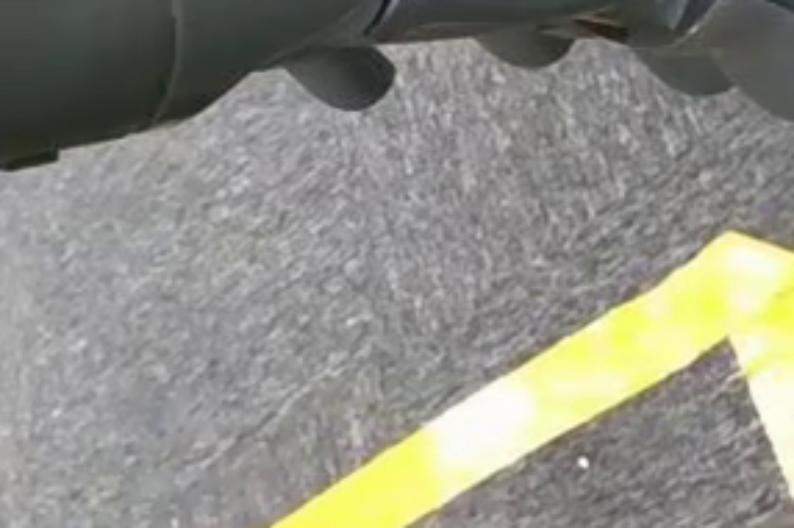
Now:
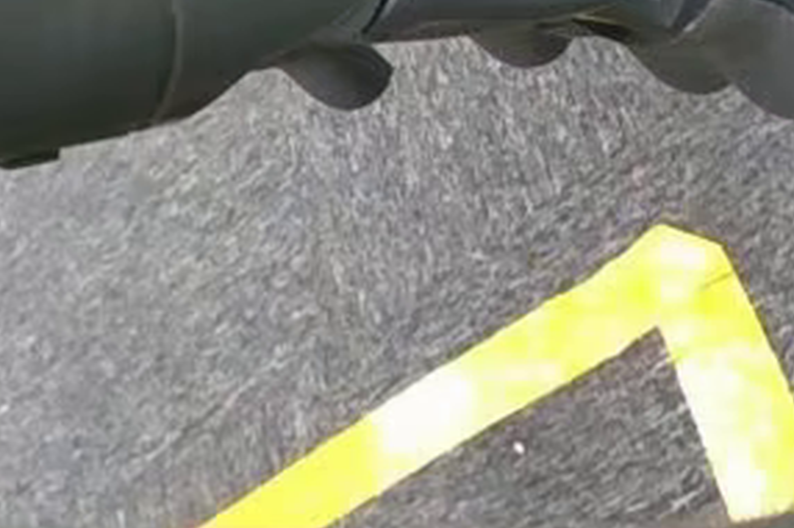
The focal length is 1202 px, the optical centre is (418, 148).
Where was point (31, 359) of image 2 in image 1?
[84, 363]
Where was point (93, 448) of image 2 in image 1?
[146, 455]
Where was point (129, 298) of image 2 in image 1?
[181, 302]
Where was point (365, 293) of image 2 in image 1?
[421, 299]
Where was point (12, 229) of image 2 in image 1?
[63, 231]
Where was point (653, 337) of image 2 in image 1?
[723, 349]
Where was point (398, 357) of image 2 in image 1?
[456, 366]
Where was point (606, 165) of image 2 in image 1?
[672, 168]
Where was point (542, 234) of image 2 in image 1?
[605, 240]
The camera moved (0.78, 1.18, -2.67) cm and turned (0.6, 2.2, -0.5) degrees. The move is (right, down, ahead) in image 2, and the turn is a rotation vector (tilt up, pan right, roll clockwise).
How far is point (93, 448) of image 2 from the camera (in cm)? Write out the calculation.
Same point in image 1: (146, 455)
Lens distortion: small
Without the rotation = (146, 455) rotated by (-0.6, -2.2, 0.5) degrees = (93, 469)
Parallax in y = 469 − 448 = 21 px
Pixels from centre = 469 − 148 = 321 px
Depth = (focal length × move down − pixels from centre × move ahead) ÷ parallax = (1202 × 1.18 − 321 × (-2.67)) ÷ 21 = (1418.36 − (-857.07)) ÷ 21 = 2275.43 ÷ 21 = 108.4 cm
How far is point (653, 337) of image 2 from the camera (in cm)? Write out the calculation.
Same point in image 1: (723, 349)
Lens distortion: small
Without the rotation = (723, 349) rotated by (-0.6, -2.2, 0.5) degrees = (673, 363)
Parallax in y = 363 − 337 = 26 px
Pixels from centre = 363 − 148 = 215 px
Depth = (focal length × move down − pixels from centre × move ahead) ÷ parallax = (1202 × 1.18 − 215 × (-2.67)) ÷ 26 = (1418.36 − (-574.05)) ÷ 26 = 1992.41 ÷ 26 = 76.6 cm
